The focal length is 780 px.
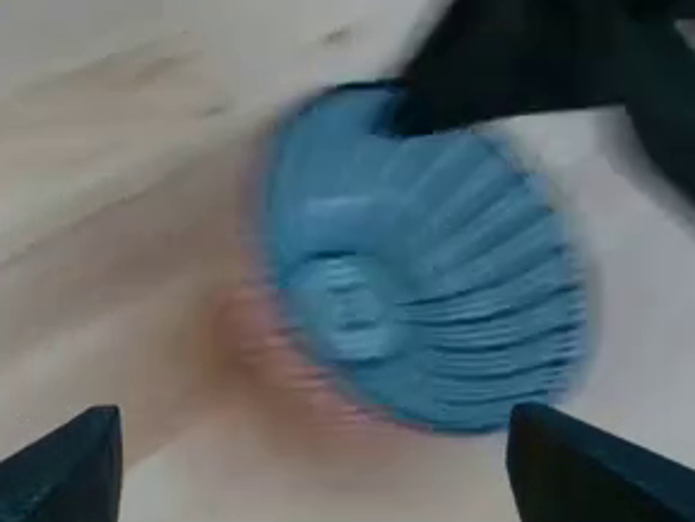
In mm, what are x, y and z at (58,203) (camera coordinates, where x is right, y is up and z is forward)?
(-100, 20, 261)

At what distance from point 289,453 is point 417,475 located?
0.050 m

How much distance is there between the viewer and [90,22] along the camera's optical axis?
0.300 metres

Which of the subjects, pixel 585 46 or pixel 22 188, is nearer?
pixel 585 46

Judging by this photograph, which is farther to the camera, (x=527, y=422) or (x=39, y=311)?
(x=39, y=311)

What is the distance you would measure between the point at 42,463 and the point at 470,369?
0.195 metres

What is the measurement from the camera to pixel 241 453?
0.254 meters

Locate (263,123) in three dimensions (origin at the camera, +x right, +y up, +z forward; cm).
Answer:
(-3.5, 5.5, 31.8)

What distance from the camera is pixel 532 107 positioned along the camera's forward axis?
26.1cm

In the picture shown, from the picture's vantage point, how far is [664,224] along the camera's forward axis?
405 mm

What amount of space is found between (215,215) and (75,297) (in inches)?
2.49

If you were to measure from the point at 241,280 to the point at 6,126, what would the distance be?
0.100 meters

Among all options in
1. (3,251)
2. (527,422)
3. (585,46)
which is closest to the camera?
(527,422)

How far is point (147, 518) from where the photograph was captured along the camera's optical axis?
23.1 cm

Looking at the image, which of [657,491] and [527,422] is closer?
[657,491]

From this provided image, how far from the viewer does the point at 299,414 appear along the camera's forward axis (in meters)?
0.270

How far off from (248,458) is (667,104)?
0.160 m

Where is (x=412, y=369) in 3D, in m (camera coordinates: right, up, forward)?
(0.021, -0.037, 0.264)

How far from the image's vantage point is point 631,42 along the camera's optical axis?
201 mm

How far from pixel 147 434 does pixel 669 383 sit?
0.235m

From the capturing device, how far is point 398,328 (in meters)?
0.278

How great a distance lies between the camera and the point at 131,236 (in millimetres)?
269

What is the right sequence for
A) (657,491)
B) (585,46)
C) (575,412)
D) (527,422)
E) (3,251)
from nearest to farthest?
(657,491), (527,422), (585,46), (3,251), (575,412)
